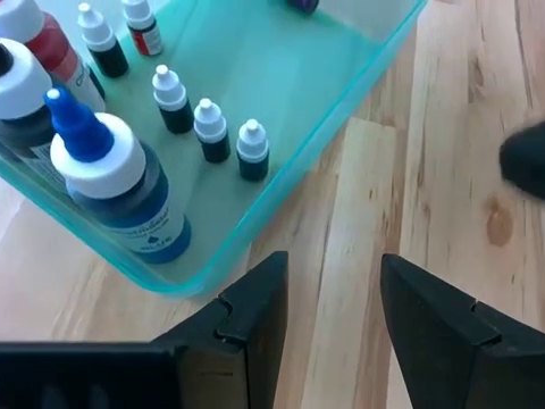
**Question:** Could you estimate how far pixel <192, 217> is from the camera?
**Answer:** 22.6 centimeters

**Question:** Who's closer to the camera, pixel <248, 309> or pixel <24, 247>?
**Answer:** Pixel <248, 309>

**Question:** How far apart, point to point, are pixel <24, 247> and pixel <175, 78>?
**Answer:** 12.6 centimeters

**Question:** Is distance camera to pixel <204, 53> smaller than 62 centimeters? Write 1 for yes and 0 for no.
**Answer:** 1

